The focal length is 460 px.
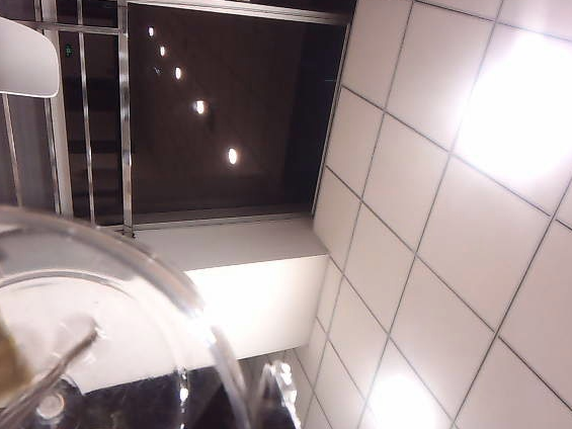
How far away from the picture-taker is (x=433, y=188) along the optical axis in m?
2.216

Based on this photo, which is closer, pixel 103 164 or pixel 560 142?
pixel 560 142

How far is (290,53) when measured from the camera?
3.155m

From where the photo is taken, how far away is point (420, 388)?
7.816 feet

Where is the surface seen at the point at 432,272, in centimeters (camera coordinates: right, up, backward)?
(71.7, -28.4, -225.6)

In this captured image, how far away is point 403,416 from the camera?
252.5 centimetres

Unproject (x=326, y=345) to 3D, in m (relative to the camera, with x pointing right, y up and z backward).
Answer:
(0.284, -0.918, -3.256)

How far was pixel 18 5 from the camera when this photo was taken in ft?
8.516

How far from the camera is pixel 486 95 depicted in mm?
1906

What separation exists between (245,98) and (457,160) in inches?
64.85

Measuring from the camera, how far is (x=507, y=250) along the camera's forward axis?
6.099ft

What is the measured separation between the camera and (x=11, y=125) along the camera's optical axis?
2.783m

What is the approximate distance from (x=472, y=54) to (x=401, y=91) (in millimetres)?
479

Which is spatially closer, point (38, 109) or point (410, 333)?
point (410, 333)

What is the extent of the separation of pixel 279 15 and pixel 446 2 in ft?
3.978

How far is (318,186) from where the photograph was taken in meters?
3.288

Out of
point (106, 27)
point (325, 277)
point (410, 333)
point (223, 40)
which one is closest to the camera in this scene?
point (410, 333)

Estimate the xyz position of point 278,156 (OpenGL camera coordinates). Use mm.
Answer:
(-54, 444, -3491)

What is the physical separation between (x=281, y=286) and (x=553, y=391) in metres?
1.873

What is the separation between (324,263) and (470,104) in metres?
1.639

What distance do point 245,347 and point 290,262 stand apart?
0.776 metres

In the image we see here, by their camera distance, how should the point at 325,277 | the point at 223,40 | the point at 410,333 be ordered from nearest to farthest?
the point at 410,333
the point at 223,40
the point at 325,277

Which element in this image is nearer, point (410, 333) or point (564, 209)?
point (564, 209)
